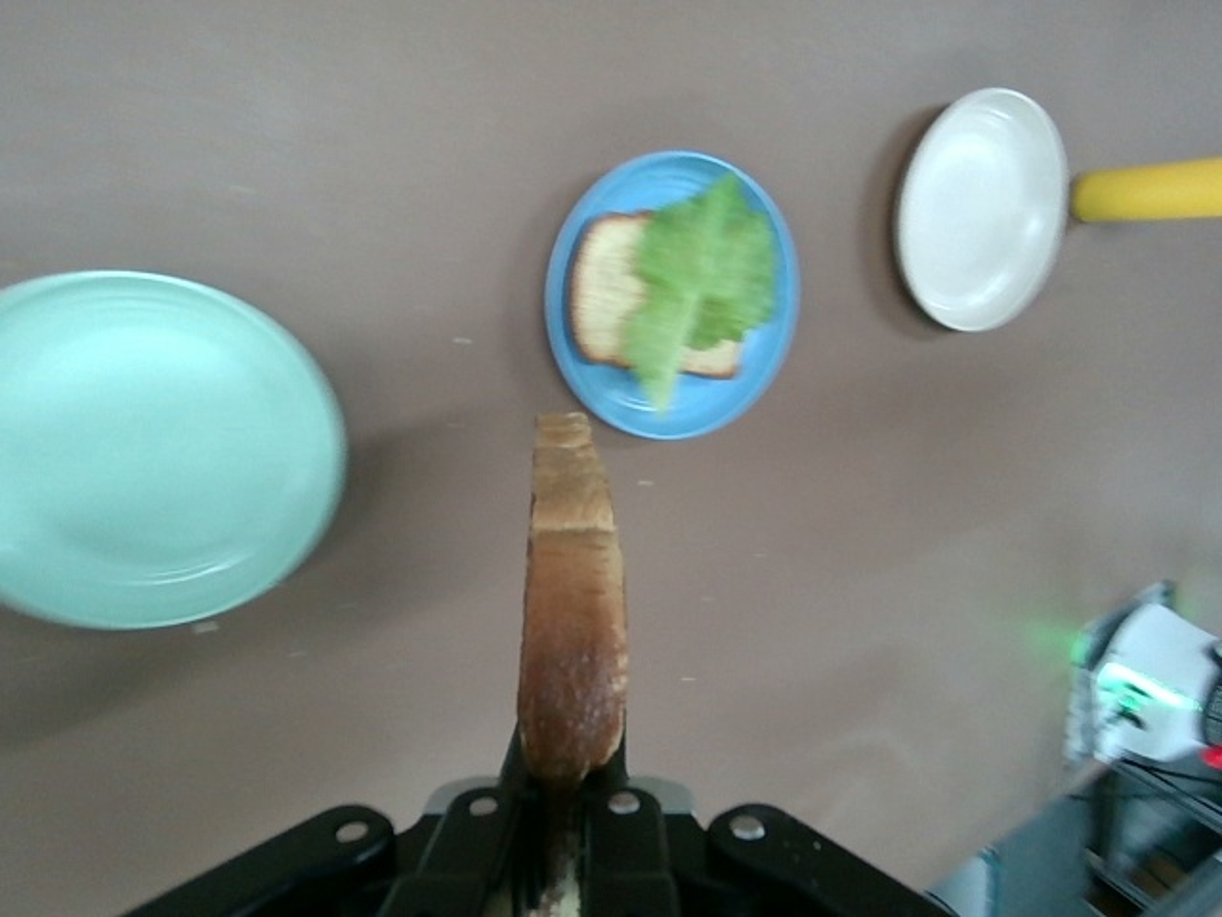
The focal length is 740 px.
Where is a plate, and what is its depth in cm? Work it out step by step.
Location: (172, 428)
Opposite edges: (172, 279), (172, 623)
Apparent size = 623 - 279 = 344 px
Real size ≈ 19.7 cm
Distance from the camera = focal length × real size / apparent size = 740 × 19.7 / 344 = 42.4 cm
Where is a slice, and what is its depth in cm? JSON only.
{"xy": [604, 285], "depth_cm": 49.5}
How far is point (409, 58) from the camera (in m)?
0.43
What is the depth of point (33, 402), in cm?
38.3
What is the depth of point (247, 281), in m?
0.42
